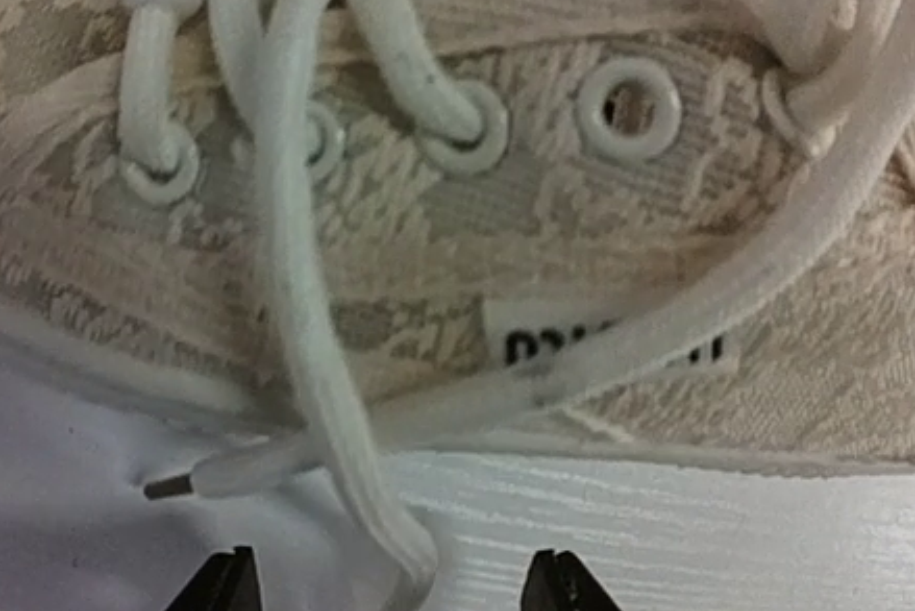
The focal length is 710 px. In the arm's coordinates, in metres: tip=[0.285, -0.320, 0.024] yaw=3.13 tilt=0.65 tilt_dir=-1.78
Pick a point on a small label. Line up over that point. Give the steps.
Small label: pixel (528, 328)
Spot straight below the gripper: (385, 542)
Error right in the image ≈ 0.007 m
Error up in the image ≈ 0.035 m
Image right, in the arm's axes = (cos(yaw), sin(yaw)) = (cos(3.13), sin(3.13)) = (-1.000, 0.012)
Image up, in the arm's axes = (-sin(yaw), cos(yaw)) = (-0.012, -1.000)
Move = error right · image right + error up · image up = 0.007 · (-1.000, 0.012) + 0.035 · (-0.012, -1.000) = (-0.007, -0.035) m
Goal = tip + move = (0.285, -0.320) + (-0.007, -0.035) = (0.278, -0.355) m
Distance to move = √((-0.007)² + (-0.035)²) = 0.036 m
Lined up to begin with (within 0.02 m)? 0.036 ≥ 0.02, so no
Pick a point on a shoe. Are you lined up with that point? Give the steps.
Shoe: pixel (649, 161)
Spot straight below the gripper: (385, 542)
Error right in the image ≈ 0.014 m
Error up in the image ≈ 0.049 m
Image right, in the arm's axes = (cos(yaw), sin(yaw)) = (cos(3.13), sin(3.13)) = (-1.000, 0.012)
Image up, in the arm's axes = (-sin(yaw), cos(yaw)) = (-0.012, -1.000)
Move = error right · image right + error up · image up = 0.014 · (-1.000, 0.012) + 0.049 · (-0.012, -1.000) = (-0.015, -0.049) m
Goal = tip + move = (0.285, -0.320) + (-0.015, -0.049) = (0.270, -0.369) m
Distance to move = √((-0.015)² + (-0.049)²) = 0.051 m
Lined up (within 0.02 m)? 0.051 ≥ 0.02, so no
